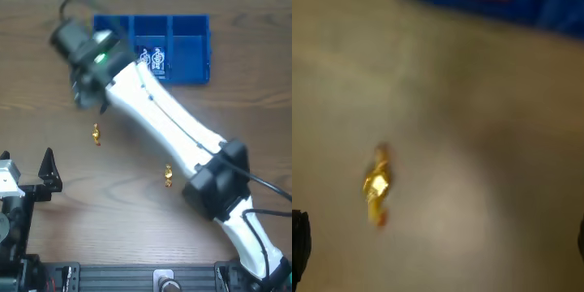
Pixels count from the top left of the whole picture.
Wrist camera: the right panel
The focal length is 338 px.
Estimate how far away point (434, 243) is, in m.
0.26
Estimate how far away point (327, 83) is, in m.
0.25
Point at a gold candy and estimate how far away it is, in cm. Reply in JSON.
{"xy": [376, 190], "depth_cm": 25.5}
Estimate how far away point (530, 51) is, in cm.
24.8
